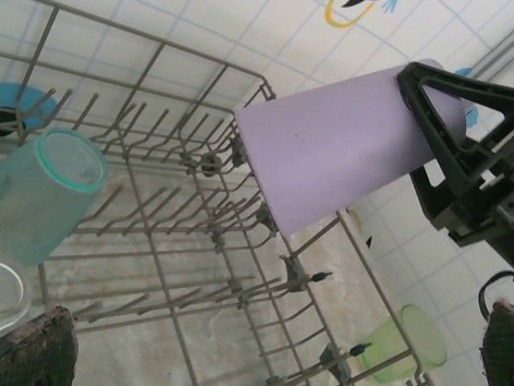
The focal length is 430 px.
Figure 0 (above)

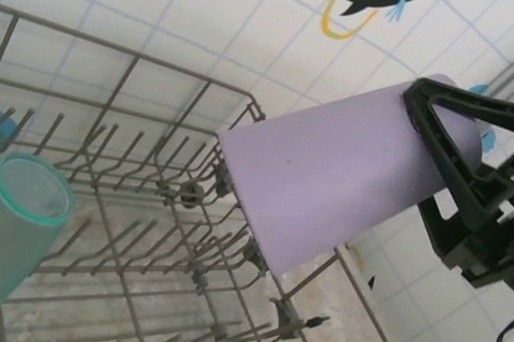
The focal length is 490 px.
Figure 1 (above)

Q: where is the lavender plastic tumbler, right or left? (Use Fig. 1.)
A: right
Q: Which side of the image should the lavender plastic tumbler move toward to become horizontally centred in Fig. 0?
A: left
